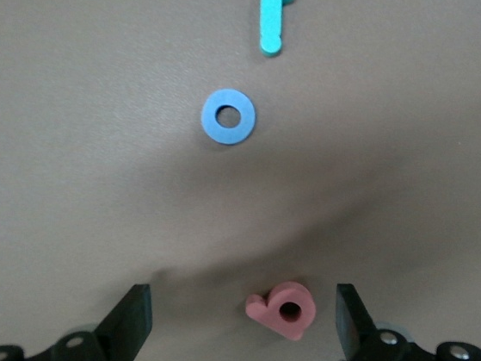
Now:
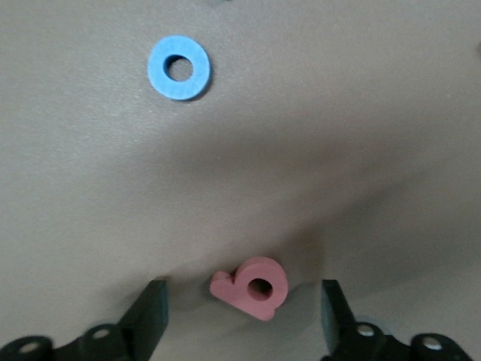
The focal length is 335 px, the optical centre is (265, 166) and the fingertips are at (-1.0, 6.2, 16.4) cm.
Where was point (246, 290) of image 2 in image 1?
[278, 313]
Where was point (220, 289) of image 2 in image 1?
[255, 312]
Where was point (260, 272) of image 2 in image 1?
[290, 297]
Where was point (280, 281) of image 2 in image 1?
[308, 305]
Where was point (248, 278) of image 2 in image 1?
[280, 302]
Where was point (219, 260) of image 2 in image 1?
[254, 284]
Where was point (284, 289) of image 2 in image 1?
[312, 312]
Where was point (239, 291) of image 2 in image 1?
[272, 314]
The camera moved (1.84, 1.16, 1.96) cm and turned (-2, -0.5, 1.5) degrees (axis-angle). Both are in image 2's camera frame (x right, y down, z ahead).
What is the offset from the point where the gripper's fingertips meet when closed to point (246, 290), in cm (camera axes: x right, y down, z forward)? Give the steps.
In image 1: (278, 313)
Lens distortion: small
With the camera's turn undone = (278, 313) rotated by (2, 0.5, -1.5) degrees = (284, 299)
Parallax in x = 284 - 246 = 38 px
Pixels from centre = 284 - 265 = 19 px
Depth = (focal length · move right - pixels from centre · move ahead) / parallax = (335 · 1.84 - 19 · 1.96) / 38 = (616.4 - 37.24) / 38 = 579.16 / 38 = 15.2 cm
Right of the camera = (x - centre x) · depth / focal length = (246 - 265) · 15.2 / 335 = -0.9 cm
Down from the camera = (y - centre y) · depth / focal length = (290 - 166) · 15.2 / 335 = 5.6 cm
Offset = (right, down, depth) - fingertips = (-0.9, 5.6, 15.2) - (-1.0, 6.2, 16.4) = (0.1, -0.6, -1.2) cm
Between the fingers? yes
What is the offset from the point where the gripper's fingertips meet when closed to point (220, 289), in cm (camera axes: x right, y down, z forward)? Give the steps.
In image 1: (255, 312)
Lens distortion: small
With the camera's turn undone = (255, 312) rotated by (2, 0.5, -1.5) degrees = (262, 298)
Parallax in x = 262 - 220 = 42 px
Pixels from centre = 262 - 265 = -3 px
Depth = (focal length · move right - pixels from centre · move ahead) / parallax = (335 · 1.84 - (-3) · 1.96) / 42 = (616.4 - (-5.88)) / 42 = 622.28 / 42 = 14.8 cm
Right of the camera = (x - centre x) · depth / focal length = (220 - 265) · 14.8 / 335 = -2.0 cm
Down from the camera = (y - centre y) · depth / focal length = (289 - 166) · 14.8 / 335 = 5.4 cm
Offset = (right, down, depth) - fingertips = (-2.0, 5.4, 14.8) - (-1.0, 6.2, 16.4) = (-1.0, -0.8, -1.6) cm
Between the fingers? yes
